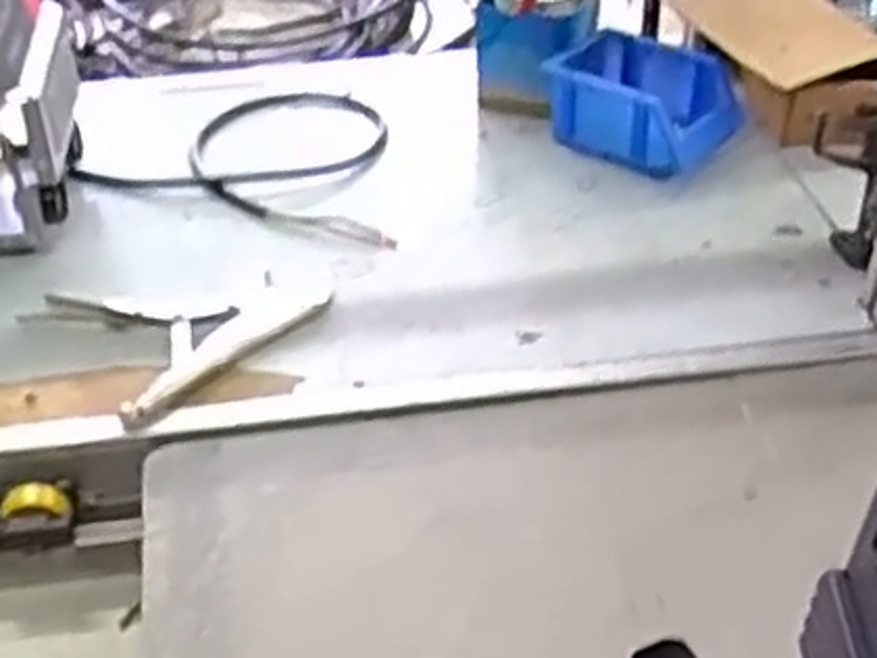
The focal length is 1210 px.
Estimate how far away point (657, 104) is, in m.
1.055
